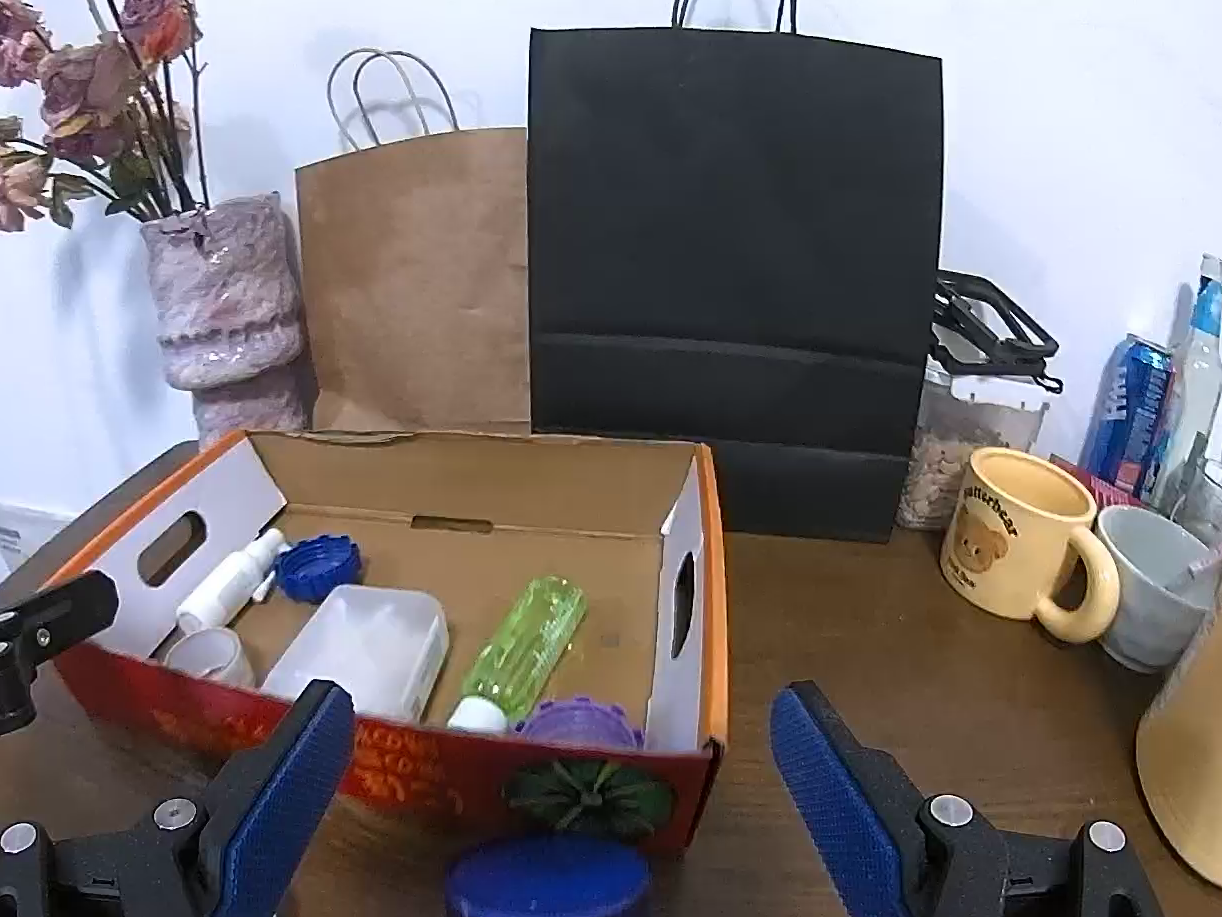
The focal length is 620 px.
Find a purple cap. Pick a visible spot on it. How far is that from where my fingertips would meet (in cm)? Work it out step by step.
Where the fingertips would meet: at (569, 685), depth ≈ 12.9 cm
Purple cap: at (581, 720), depth ≈ 23.6 cm
Ahead = object depth - fingertip depth = 23.6 - 12.9 = 10.7 cm
Right of the fingertips ≈ 0.6 cm
Down from the fingertips ≈ 4.5 cm
Straight-line distance = sqrt(ahead^2 + right^2 + down^2) = sqrt(10.7^2 + 0.6^2 + 4.5^2) = 11.6 cm
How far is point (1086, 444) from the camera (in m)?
0.42
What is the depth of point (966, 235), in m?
0.37
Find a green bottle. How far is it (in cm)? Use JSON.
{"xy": [503, 684], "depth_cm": 25.5}
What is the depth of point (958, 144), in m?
0.33
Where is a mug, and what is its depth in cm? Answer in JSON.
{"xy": [1020, 535], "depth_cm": 28.2}
